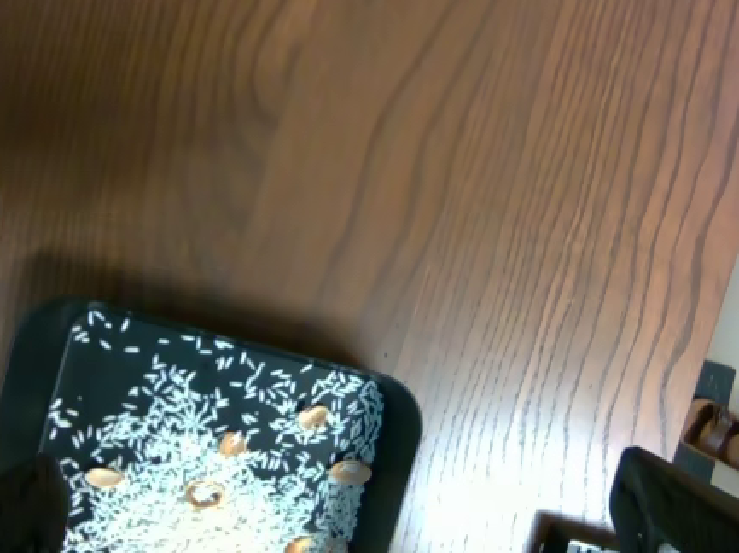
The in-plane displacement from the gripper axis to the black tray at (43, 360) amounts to 14.4 cm left and 7.3 cm down.
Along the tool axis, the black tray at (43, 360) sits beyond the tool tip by 16.6 cm.
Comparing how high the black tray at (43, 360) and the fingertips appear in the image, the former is higher.
